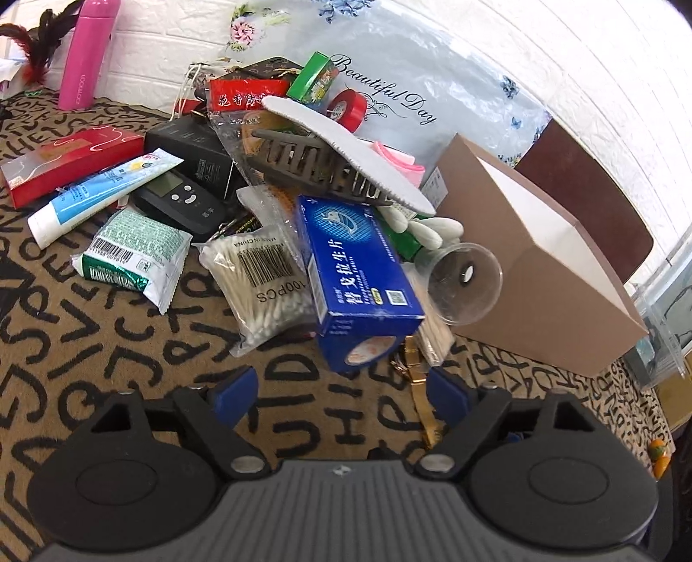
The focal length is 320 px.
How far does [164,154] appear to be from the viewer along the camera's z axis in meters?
0.230

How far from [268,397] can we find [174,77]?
18.39 inches

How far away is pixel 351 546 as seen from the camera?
3.9cm

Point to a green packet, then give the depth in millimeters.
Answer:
(130, 255), 169 millimeters

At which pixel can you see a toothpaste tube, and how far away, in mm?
(100,190), 176 mm

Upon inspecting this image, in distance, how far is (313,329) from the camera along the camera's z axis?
215 mm

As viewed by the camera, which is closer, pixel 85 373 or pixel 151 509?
pixel 151 509

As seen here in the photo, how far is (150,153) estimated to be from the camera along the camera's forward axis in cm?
22.9

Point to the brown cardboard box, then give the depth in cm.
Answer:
(536, 277), 22.7 cm

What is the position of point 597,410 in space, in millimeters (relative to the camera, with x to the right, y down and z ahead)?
(353, 162, 316)

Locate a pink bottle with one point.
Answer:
(87, 52)

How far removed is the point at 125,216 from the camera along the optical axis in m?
0.184

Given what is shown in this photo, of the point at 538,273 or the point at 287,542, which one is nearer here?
the point at 287,542

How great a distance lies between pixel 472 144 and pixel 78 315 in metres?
0.480

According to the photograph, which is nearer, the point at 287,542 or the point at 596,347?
the point at 287,542

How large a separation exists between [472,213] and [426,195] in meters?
0.135

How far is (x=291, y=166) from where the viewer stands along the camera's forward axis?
0.193 metres

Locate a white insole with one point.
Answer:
(346, 151)

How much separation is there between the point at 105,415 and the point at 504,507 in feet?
0.338

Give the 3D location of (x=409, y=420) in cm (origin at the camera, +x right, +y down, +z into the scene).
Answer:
(4.6, 8.6, 20.2)

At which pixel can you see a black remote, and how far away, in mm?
(182, 203), 224 mm

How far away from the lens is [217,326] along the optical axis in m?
0.195

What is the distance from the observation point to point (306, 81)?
28.9cm
